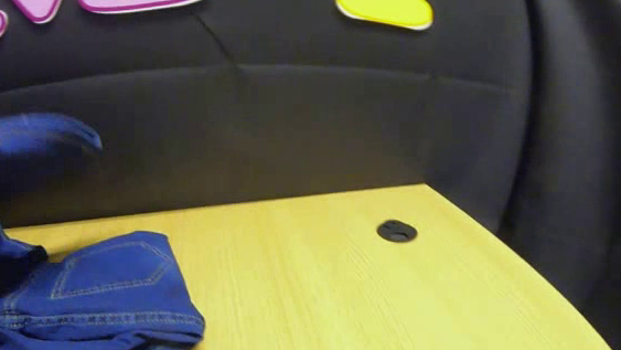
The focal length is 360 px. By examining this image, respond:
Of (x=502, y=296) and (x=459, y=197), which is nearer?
(x=502, y=296)

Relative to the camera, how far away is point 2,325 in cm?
19.9

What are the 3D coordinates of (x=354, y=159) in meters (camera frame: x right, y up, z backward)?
(0.066, 0.027, -0.522)

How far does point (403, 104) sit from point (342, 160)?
0.434 ft

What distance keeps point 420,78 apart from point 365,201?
0.732ft

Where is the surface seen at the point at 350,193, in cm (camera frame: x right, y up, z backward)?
(6.2, -3.1, -54.6)

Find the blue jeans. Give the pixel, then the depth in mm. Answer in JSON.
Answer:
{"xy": [72, 306], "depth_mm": 232}

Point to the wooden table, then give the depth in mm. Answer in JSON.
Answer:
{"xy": [338, 306], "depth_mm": 313}

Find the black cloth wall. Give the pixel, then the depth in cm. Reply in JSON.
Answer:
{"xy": [271, 109], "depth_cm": 44.6}

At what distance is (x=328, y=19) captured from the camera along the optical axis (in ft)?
1.349

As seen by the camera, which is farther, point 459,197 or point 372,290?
point 459,197

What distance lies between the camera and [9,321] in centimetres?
20.4

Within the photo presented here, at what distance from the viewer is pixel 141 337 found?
219 millimetres

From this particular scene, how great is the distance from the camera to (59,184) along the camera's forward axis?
15.51 inches

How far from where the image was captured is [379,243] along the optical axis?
42.1 centimetres

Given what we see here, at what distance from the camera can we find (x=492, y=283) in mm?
347

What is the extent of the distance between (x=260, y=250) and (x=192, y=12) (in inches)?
12.78

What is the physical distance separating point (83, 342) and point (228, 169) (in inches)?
12.49

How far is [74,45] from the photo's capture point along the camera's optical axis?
313mm

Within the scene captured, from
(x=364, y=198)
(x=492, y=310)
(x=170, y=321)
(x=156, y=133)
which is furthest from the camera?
(x=364, y=198)
